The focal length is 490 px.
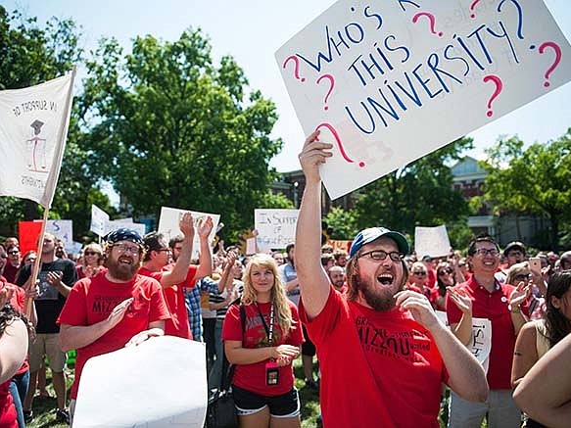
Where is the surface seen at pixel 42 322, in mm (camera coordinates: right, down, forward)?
(-3021, 1352, 6100)

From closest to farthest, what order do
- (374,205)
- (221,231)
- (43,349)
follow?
1. (43,349)
2. (221,231)
3. (374,205)

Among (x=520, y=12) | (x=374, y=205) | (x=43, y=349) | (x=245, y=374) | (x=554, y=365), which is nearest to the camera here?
(x=554, y=365)

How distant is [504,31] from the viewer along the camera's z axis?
6.55ft

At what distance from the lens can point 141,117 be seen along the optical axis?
26.7 m

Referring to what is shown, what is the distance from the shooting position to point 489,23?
203 centimetres

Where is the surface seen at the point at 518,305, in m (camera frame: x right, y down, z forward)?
(1.88, 0.74, 4.00)

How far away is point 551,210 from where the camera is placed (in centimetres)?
4166

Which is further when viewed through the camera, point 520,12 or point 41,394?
point 41,394

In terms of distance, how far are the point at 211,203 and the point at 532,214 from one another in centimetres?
4521

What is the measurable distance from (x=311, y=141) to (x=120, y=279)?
79.3 inches

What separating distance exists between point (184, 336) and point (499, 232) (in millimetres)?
60222

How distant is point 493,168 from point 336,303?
154 ft

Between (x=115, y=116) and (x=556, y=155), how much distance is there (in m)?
35.4

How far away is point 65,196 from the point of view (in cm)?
2611

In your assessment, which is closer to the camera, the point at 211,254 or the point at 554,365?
the point at 554,365

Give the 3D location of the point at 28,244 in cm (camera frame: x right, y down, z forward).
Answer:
(-350, 41, 669)

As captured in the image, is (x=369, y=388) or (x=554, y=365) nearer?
(x=554, y=365)

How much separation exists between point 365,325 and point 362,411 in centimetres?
38

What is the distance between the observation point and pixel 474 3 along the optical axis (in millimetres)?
2054

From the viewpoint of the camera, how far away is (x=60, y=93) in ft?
15.1

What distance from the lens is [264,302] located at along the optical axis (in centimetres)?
438

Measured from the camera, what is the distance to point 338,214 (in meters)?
47.9
